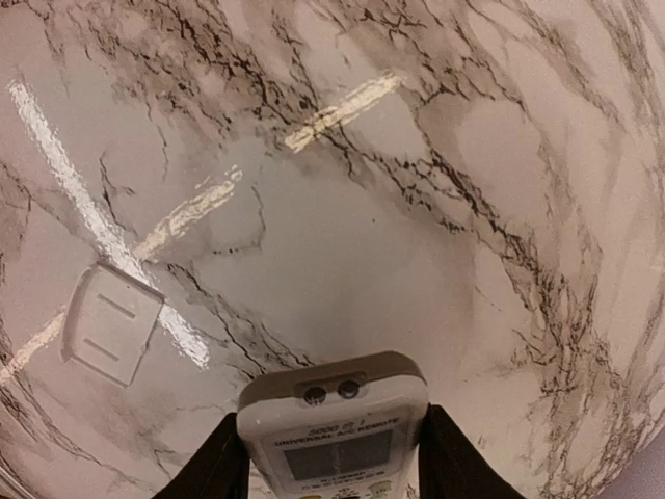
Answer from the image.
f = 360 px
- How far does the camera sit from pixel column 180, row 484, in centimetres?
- 5.7 centimetres
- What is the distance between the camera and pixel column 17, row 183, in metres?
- 0.108 metres
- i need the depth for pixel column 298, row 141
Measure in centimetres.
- 12.5 centimetres
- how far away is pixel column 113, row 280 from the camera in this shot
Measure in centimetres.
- 12.3 centimetres
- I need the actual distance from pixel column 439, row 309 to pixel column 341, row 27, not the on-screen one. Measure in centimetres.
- 12.1 centimetres
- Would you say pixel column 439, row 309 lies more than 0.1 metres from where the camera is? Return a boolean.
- true
